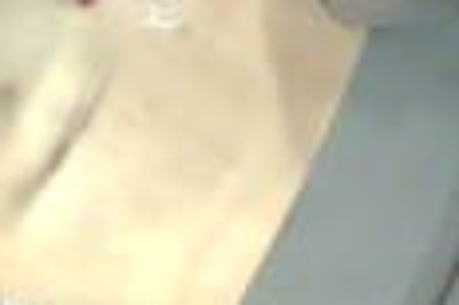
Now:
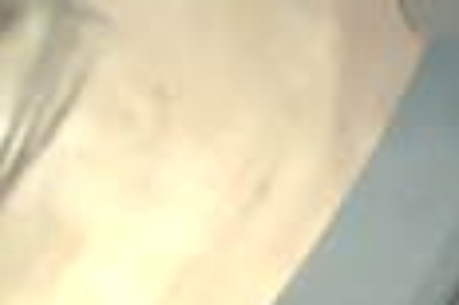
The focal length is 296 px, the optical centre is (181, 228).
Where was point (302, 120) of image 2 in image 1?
[255, 114]
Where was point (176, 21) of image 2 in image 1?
[156, 69]
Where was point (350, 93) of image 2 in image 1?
[294, 90]
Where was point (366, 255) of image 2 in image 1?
[375, 235]
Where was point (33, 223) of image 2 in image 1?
[88, 188]
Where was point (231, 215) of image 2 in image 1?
[213, 183]
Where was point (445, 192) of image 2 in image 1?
[440, 166]
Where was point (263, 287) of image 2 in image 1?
[253, 242]
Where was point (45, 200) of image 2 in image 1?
[94, 174]
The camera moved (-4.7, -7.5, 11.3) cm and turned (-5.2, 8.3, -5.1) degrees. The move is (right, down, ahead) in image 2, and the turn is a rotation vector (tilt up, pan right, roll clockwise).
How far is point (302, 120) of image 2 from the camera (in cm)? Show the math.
Match in image 1: (255, 114)
Lens distortion: too large to triangulate
Estimated depth ≈ 23.1 cm
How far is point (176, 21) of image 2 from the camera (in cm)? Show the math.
Match in image 1: (156, 69)
Lens distortion: too large to triangulate
Estimated depth ≈ 14.9 cm
